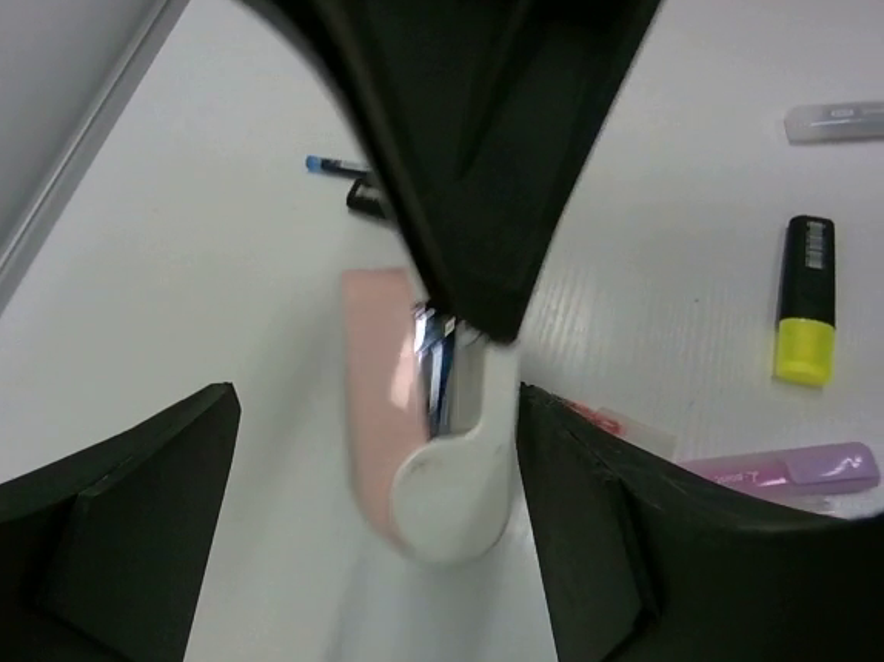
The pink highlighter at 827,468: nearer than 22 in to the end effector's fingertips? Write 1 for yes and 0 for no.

1

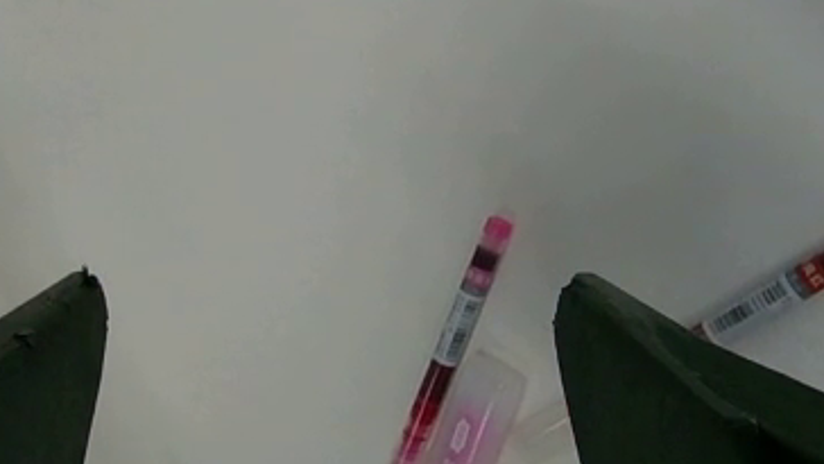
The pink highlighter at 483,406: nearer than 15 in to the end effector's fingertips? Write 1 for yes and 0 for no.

1

